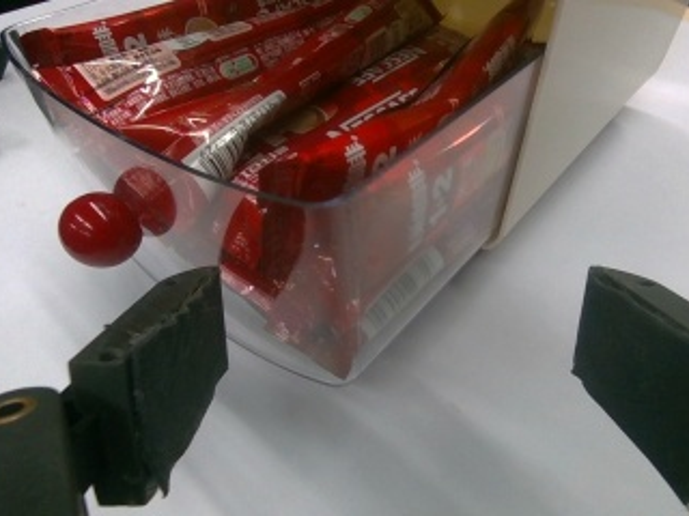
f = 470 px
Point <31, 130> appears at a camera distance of 25cm.
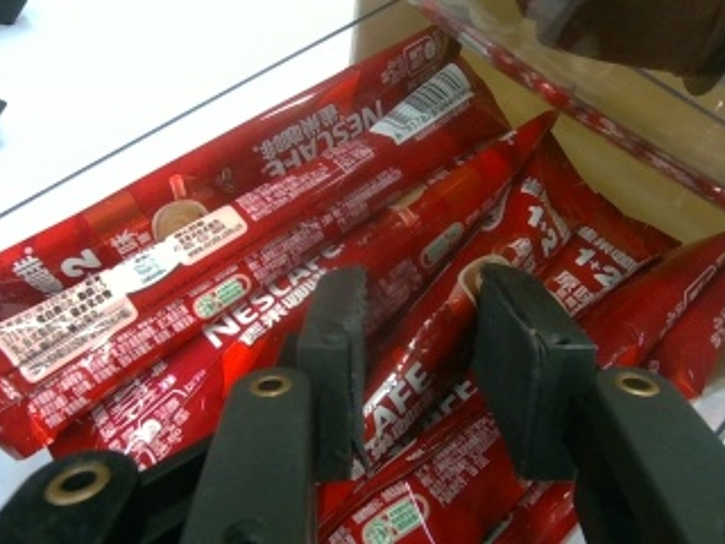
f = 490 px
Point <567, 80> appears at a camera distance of 8cm.
